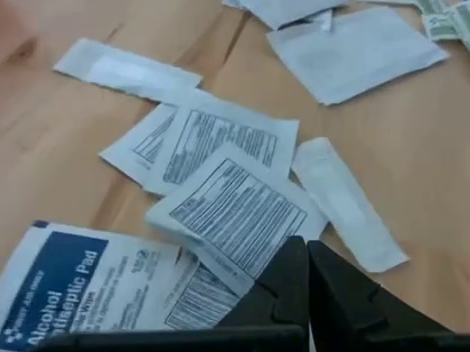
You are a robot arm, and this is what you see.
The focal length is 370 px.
<question>If the image were mirrored left-to-right, which side would the plain narrow oblong packet seen at (348, 205) be on relative to the alcohol-wipe packet seen at (79, 296), left or right?</question>
<answer>left</answer>
<question>Shifting the white paper packet seen at (239, 215) which way, left or right in the camera view, would widen the horizontal gap between it and the alcohol-wipe packet seen at (79, 296)?</question>
<answer>right</answer>
<question>If the plain narrow oblong packet seen at (348, 205) were turned to face toward the white paper packet seen at (239, 215), which way would it face in the image, left or right?</question>
<answer>left</answer>
<question>Sweeping a ruler's edge top-to-bottom across the picture, which object does it meet first, the alcohol-wipe packet seen at (79, 296) or the plain narrow oblong packet seen at (348, 205)?</question>
<answer>the plain narrow oblong packet</answer>
